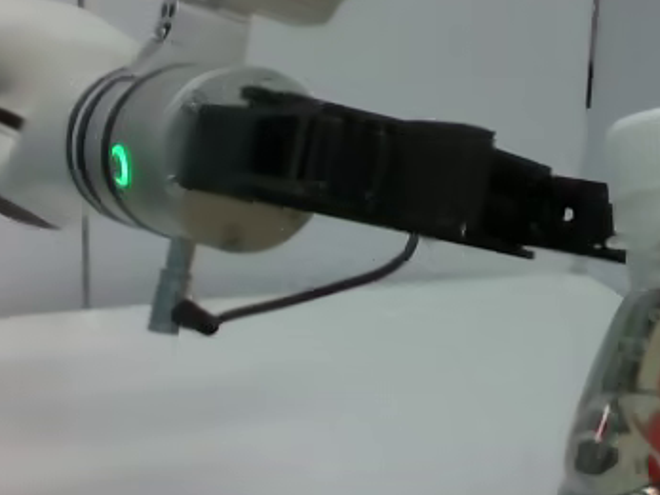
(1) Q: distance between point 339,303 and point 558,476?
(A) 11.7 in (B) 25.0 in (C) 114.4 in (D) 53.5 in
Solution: (A) 11.7 in
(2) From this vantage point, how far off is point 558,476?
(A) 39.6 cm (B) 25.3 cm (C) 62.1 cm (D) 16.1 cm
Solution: (C) 62.1 cm
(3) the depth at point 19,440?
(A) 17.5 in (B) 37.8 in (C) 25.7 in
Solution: (C) 25.7 in
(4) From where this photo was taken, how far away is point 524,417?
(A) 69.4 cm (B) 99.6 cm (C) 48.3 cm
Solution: (A) 69.4 cm
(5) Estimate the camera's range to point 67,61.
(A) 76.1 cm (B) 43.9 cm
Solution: (B) 43.9 cm
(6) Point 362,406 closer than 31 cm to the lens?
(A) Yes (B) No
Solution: (B) No
